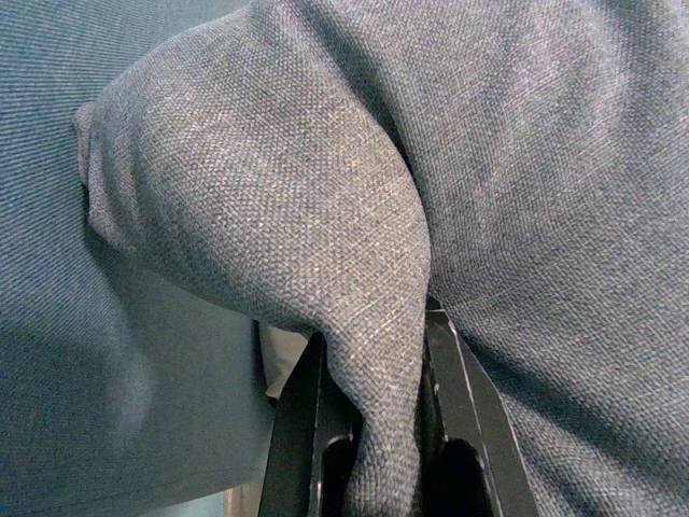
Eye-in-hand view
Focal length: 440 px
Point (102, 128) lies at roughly 0.124 m from the camera.
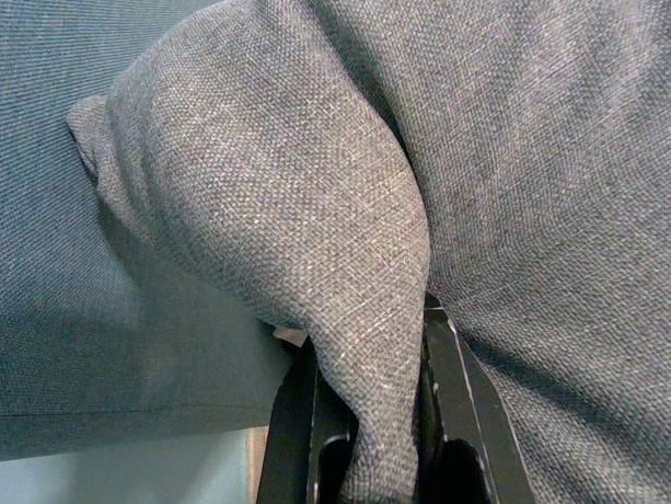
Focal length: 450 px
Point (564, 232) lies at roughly 0.088 m from the camera.
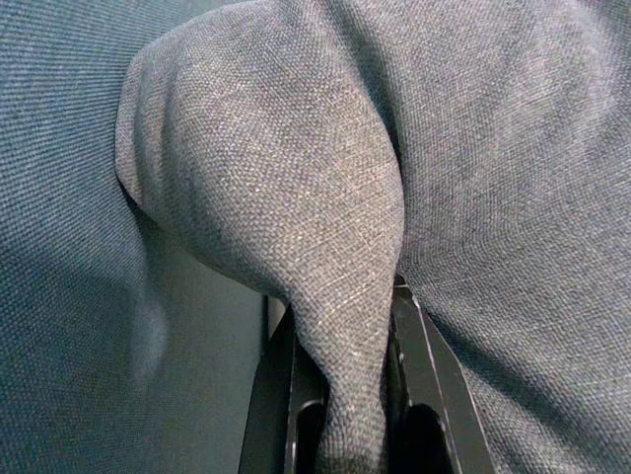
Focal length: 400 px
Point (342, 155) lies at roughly 0.080 m from the camera.
